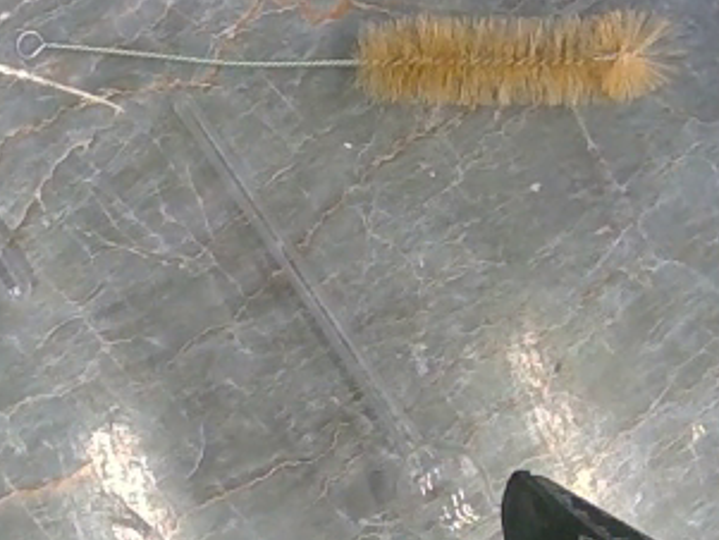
| camera-to-surface at 335,254 distance | 313 mm |
| camera-to-surface at 390,142 distance | 318 mm |
| camera-to-surface at 125,247 distance | 307 mm |
| camera-to-surface at 478,108 distance | 322 mm |
| camera-to-surface at 82,397 distance | 301 mm |
| camera-to-surface at 99,240 distance | 306 mm |
| straight-line distance the surface at 125,247 to the surface at 99,240 | 9 mm |
